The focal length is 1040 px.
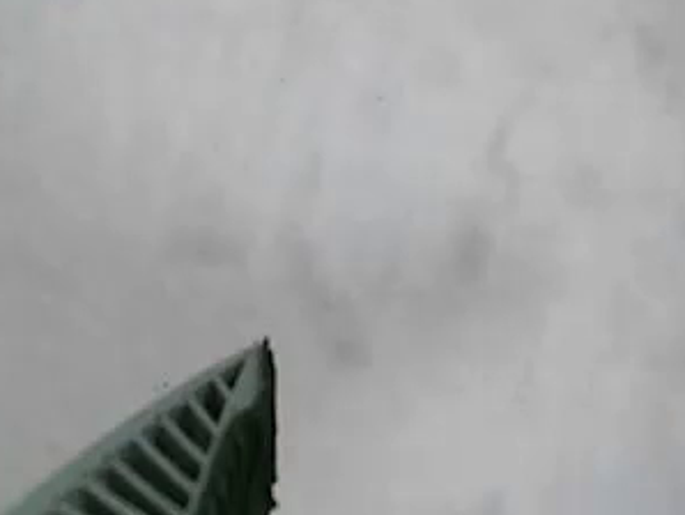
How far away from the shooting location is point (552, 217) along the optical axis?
0.514 ft

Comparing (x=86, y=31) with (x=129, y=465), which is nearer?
(x=129, y=465)

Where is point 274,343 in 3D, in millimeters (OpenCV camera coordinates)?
(-10, 13, 159)

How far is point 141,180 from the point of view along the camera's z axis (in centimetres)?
16.3

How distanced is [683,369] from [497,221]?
0.109ft

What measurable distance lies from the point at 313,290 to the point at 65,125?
0.157 feet

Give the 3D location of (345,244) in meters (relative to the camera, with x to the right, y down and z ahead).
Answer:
(0.001, -0.002, 0.159)

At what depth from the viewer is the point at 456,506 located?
0.154m

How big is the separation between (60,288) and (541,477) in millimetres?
78

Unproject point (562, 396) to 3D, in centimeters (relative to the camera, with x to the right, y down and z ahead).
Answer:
(3.2, 2.0, 15.4)

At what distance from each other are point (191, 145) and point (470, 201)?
0.144ft

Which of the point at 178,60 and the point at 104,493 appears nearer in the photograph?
the point at 104,493

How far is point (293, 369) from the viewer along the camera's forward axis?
158 millimetres

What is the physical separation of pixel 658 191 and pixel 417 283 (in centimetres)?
3.8

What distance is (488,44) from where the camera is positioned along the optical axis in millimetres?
160

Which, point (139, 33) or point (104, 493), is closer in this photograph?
point (104, 493)

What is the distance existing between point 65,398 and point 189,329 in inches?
0.86

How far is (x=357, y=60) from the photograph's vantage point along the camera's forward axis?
6.34 inches

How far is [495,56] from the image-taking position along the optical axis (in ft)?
0.523

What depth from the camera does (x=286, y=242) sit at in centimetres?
16.0

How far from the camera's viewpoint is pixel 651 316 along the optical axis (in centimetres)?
15.4
